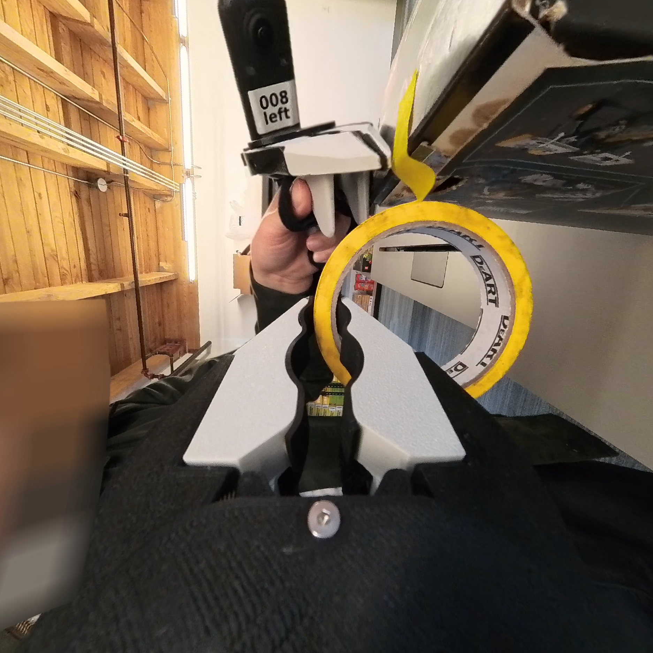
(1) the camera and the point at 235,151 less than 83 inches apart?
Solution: No.
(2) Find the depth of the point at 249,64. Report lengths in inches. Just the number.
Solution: 7.8
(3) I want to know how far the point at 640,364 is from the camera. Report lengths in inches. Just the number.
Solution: 10.0
